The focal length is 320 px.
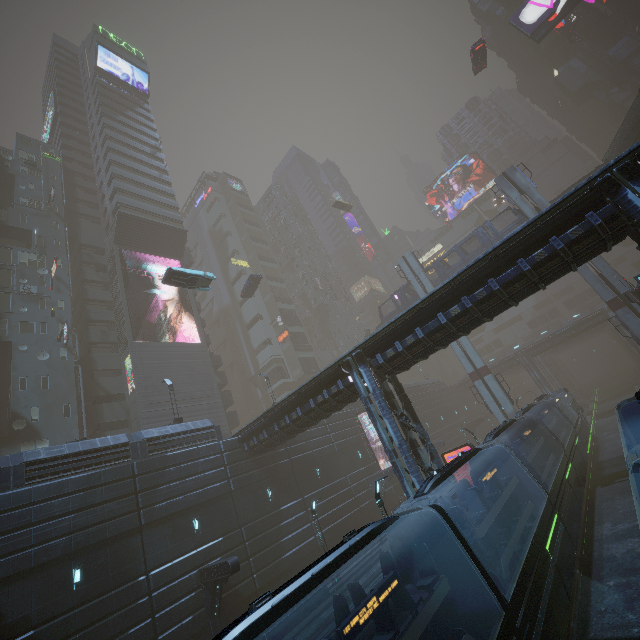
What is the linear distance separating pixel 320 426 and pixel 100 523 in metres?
19.3

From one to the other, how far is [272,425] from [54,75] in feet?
258

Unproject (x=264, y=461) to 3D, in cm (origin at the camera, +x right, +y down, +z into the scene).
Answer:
(-448, 1142, 2583)

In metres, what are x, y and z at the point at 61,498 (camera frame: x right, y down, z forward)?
(-13.56, 9.36, 16.78)

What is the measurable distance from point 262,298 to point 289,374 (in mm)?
18508

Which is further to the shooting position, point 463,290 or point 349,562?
point 349,562

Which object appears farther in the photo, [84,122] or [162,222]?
[84,122]

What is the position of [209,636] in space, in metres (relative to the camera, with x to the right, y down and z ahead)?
(-6.12, 17.52, 17.72)

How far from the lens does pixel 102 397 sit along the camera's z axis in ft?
112

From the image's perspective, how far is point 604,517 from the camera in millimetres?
17859

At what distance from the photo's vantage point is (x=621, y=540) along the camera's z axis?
1512 cm

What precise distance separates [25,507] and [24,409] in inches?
636

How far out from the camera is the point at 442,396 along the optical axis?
184 feet

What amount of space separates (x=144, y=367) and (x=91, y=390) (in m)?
5.28

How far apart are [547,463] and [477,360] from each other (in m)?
19.2

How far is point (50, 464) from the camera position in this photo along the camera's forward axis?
57.6 ft

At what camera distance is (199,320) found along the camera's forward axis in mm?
43875

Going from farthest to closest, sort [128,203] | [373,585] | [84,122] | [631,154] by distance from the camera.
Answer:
[84,122]
[128,203]
[373,585]
[631,154]

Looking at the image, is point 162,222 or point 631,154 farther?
point 162,222

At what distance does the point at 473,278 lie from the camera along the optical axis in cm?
1445

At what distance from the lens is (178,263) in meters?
49.2

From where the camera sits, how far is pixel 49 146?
45.8 metres

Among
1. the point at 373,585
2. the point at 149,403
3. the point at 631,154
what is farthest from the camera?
the point at 149,403
